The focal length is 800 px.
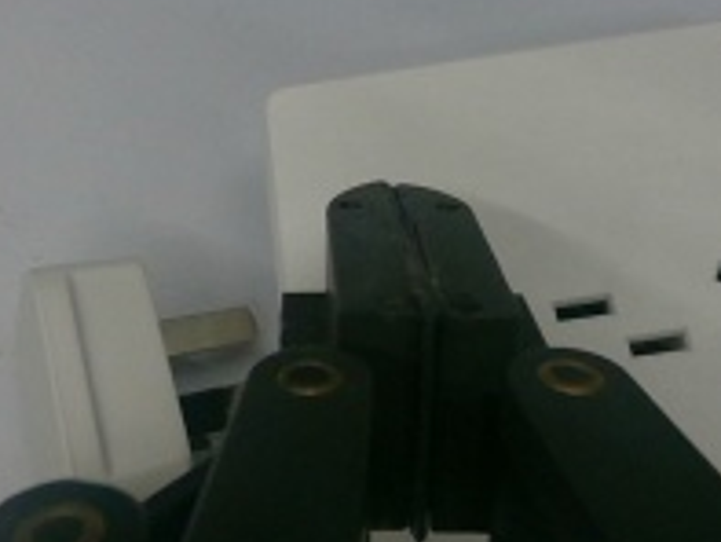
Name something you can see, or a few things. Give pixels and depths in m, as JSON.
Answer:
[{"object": "white power strip", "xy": [649, 184], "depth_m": 0.118}, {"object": "white plug", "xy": [104, 375], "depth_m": 0.105}]

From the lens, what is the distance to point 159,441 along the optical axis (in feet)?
0.339

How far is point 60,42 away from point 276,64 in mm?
45

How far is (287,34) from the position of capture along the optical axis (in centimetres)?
15.5

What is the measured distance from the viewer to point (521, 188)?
0.390 feet

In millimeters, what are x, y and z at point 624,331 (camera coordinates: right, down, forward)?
(36, 8, 113)

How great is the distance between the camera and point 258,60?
0.505 feet

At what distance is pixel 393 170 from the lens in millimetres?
121

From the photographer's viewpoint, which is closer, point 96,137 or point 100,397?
point 100,397

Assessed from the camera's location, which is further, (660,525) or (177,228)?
(177,228)

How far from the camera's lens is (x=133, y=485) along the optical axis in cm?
10.1

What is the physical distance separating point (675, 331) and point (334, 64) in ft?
0.262

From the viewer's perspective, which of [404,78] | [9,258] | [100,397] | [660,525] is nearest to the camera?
[660,525]

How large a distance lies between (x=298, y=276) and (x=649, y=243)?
0.167 ft

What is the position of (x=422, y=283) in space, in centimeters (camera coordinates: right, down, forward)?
(0.6, 0.1, 7.3)

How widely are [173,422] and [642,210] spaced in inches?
2.85

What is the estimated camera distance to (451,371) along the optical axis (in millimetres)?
68

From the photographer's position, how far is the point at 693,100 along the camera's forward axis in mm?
121
